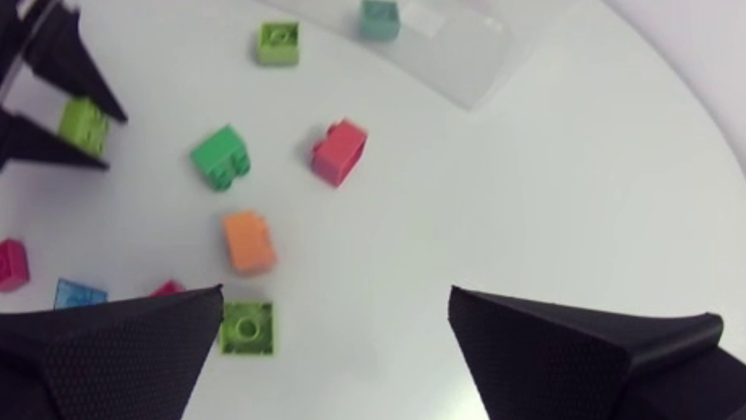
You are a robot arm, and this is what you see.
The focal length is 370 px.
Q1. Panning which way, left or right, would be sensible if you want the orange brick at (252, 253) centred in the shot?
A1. Left

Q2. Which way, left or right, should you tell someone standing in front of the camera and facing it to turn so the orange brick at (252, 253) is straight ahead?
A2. Right

